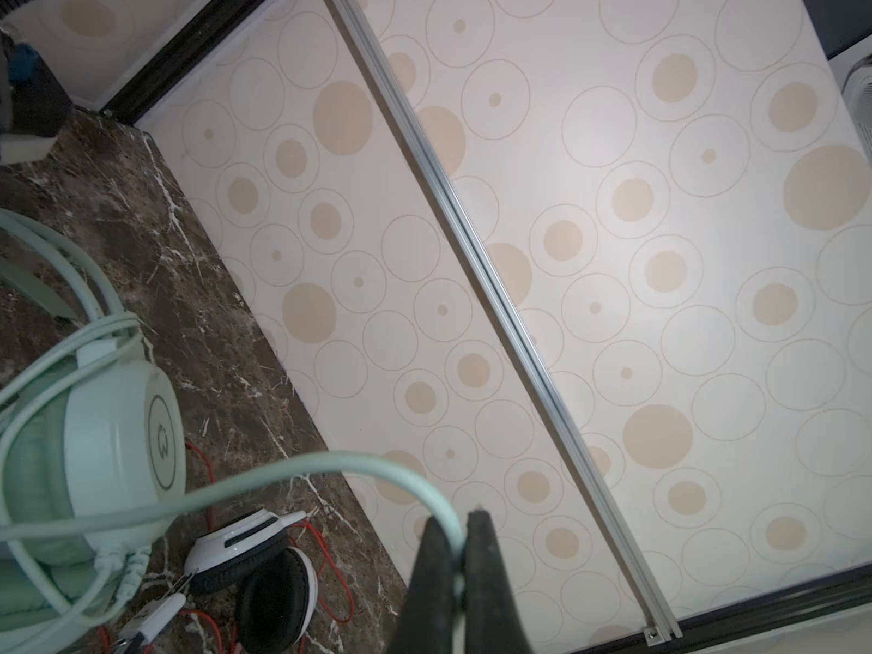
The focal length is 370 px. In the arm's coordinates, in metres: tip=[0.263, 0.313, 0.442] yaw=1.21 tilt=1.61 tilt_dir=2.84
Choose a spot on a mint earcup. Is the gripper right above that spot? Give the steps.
Mint earcup: at (117, 431)
Going straight down, the gripper lands: left of the image
Gap right in the image ≈ -0.062 m (as if seen from straight overhead; perspective puts the point's pixel right of the landing spot)
Gap up in the image ≈ 0.071 m
Image right, in the arm's axes = (cos(yaw), sin(yaw)) = (cos(1.21), sin(1.21)) = (0.353, 0.936)
Image up, in the arm's axes = (-sin(yaw), cos(yaw)) = (-0.936, 0.353)
Move = gap right * image right + gap up * image up = -0.062 * (0.353, 0.936) + 0.071 * (-0.936, 0.353) = (-0.088, -0.033) m
Goal = tip + move = (0.263, 0.313) + (-0.088, -0.033) = (0.175, 0.280) m
Distance to move = sqrt((-0.088)^2 + (-0.033)^2) = 0.094 m
Lined up (within 0.02 m)? 0.094 >= 0.02, so no
